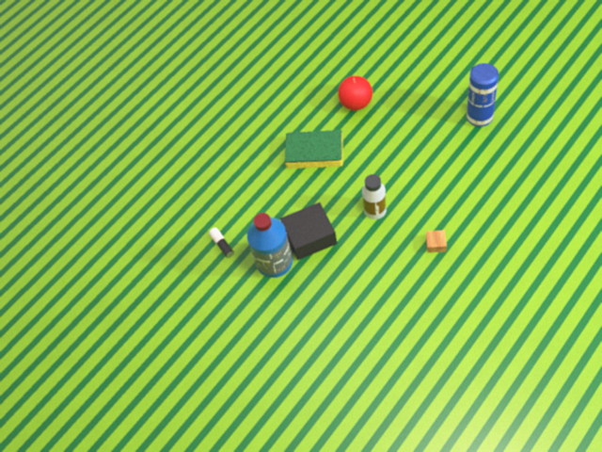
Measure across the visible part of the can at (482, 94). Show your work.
Actual size ≈ 4.9 cm
Edge pixels: (469, 93), (495, 96)
Size in pixels = √((495 − 469)² + (96 − 93)²) = 26 px
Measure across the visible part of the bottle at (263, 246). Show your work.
Actual size ≈ 6.6 cm
Edge pixels: (251, 251), (287, 239)
Size in pixels = √((287 − 251)² + (251 − 239)²) = 38 px
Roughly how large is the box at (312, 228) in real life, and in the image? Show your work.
Actual size ≈ 8.4 cm
Edge pixels: (287, 239), (329, 222)
Size in pixels = √((329 − 287)² + (239 − 222)²) = 45 px
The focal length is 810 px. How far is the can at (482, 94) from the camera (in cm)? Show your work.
Distance = focal length × actual size ÷ size in pixels = 810 × 4.9 ÷ 26 = 152.7 cm
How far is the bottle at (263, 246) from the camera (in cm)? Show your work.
Distance = focal length × actual size ÷ size in pixels = 810 × 6.6 ÷ 38 = 140.7 cm
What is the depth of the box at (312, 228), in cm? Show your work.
Distance = focal length × actual size ÷ size in pixels = 810 × 8.4 ÷ 45 = 151.2 cm
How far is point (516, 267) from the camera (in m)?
1.441
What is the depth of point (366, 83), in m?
1.637
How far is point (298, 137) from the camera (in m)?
1.625
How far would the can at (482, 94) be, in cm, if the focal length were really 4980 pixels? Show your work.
Distance = focal length × actual size ÷ size in pixels = 4980 × 4.9 ÷ 26 = 938.5 cm
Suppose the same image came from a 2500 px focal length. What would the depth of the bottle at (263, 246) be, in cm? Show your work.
Distance = focal length × actual size ÷ size in pixels = 2500 × 6.6 ÷ 38 = 434.2 cm
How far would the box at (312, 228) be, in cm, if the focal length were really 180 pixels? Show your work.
Distance = focal length × actual size ÷ size in pixels = 180 × 8.4 ÷ 45 = 33.6 cm
